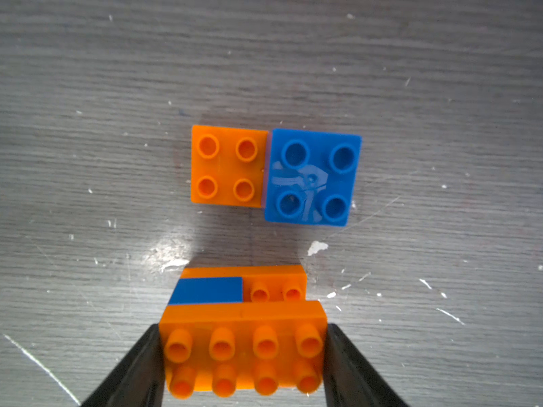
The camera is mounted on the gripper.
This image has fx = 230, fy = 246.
does the orange oblong brick near (245,352) sit further than 0.05m away from the lens
Yes.
Distance of point (49,361) from the lens? Measure in m.
About 0.120m.
How far does point (320,96) lie from the point of view of this shot? Measure in m.
About 0.103m.
Tell me the distance from the viewpoint to point (365,285). Measure in m.
About 0.128m.
Estimate depth: point (13,40). Measure in m.
About 0.084m.
Could you estimate how much farther point (435,305) is from the camera than point (115,151)? Measure in m.
About 0.036m.
What's the 3D distance the orange oblong brick near (245,352) to point (435,305)? Measure in m.
About 0.112m.
